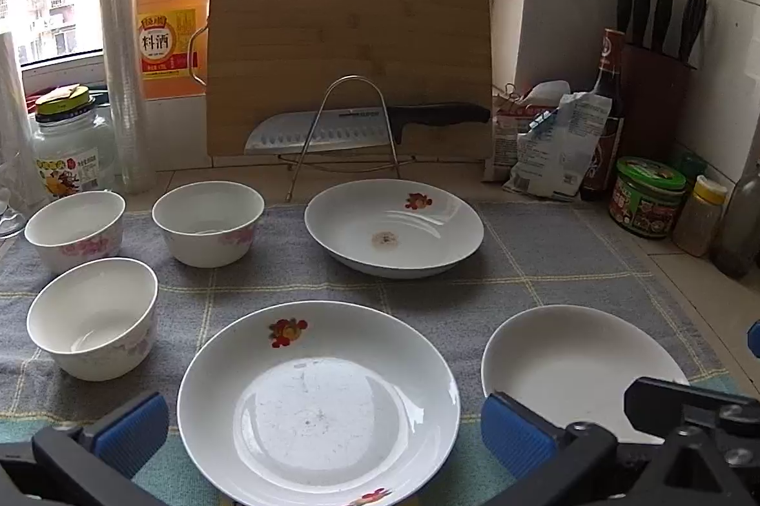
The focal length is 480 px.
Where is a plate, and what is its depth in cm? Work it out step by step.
Position in the image: (383, 228)
Edges: (307, 228), (483, 228)
Size in pixels = 483 - 307 = 176 px
Actual size ≈ 17.7 cm
Depth = focal length · actual size / size in pixels = 480 · 17.7 / 176 = 48.3 cm
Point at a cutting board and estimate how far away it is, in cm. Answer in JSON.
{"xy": [293, 27], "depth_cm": 51.6}
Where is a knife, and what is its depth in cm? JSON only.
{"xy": [343, 126], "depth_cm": 54.2}
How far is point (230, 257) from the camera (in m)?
0.443
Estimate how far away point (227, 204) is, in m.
0.490
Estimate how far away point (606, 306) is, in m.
0.414
